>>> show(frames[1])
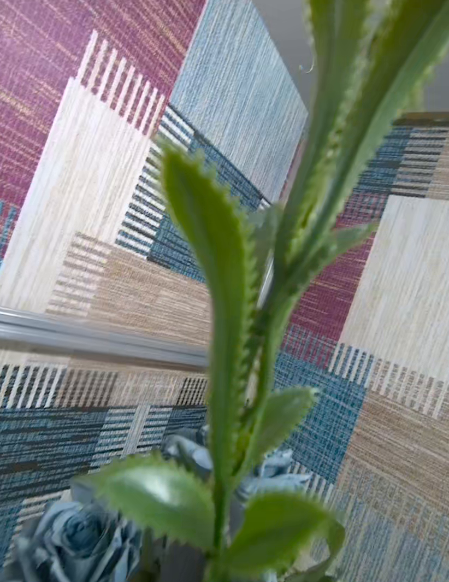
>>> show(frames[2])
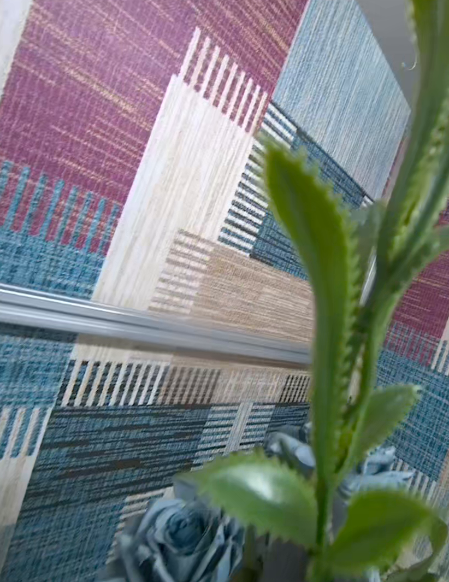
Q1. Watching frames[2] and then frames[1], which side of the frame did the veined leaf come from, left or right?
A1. Right

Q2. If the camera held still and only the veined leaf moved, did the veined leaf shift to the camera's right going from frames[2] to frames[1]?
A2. No

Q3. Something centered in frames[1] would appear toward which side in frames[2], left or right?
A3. Right

